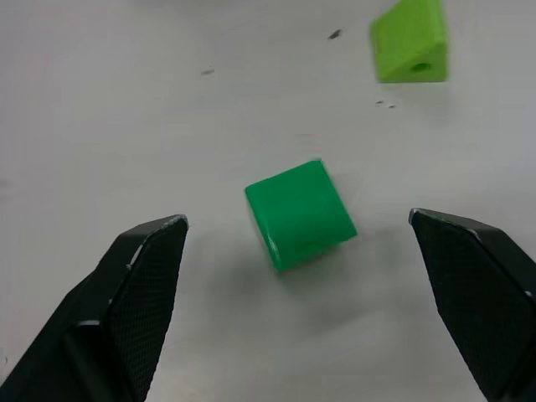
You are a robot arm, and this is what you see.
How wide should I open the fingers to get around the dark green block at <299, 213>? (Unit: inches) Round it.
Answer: 1 in
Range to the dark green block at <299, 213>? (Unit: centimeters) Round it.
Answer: 11 cm
